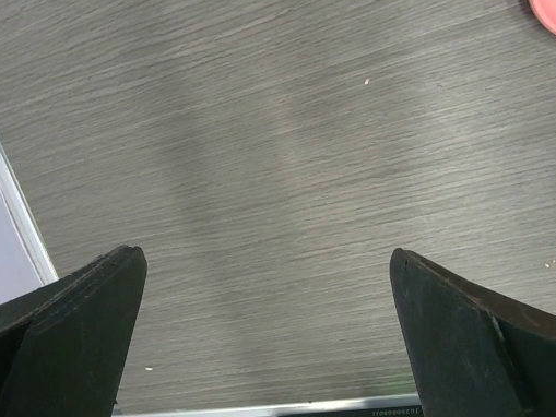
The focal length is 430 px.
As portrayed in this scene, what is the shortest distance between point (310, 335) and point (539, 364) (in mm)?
249

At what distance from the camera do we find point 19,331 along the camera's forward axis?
0.248 feet

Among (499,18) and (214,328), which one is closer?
(499,18)

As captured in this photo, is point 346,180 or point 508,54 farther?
point 346,180

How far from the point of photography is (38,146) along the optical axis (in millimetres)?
310

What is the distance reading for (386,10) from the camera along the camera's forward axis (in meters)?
0.231

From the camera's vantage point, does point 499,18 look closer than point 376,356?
Yes

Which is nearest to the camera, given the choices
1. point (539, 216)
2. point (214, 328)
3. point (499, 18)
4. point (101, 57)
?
point (499, 18)

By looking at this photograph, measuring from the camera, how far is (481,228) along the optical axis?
0.842 ft

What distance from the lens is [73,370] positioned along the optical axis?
0.316ft

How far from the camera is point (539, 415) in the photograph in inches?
2.70

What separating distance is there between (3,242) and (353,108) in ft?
1.019

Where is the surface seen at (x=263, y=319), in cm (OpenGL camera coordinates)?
(-1.0, -8.0, -31.2)

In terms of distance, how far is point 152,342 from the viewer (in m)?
0.344

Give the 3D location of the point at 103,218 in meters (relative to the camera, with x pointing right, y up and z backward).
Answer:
(-0.130, -0.008, -0.317)

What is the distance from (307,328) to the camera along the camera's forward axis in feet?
1.005

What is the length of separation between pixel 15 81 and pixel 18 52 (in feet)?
0.065

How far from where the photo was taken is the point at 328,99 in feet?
0.830

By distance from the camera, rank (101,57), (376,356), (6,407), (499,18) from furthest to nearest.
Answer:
(376,356) > (101,57) > (499,18) > (6,407)

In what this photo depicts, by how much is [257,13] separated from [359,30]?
0.060m

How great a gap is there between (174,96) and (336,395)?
24.2 centimetres

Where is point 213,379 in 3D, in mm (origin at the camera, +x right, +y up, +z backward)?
(-51, -136, -341)

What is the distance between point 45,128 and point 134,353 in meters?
0.189
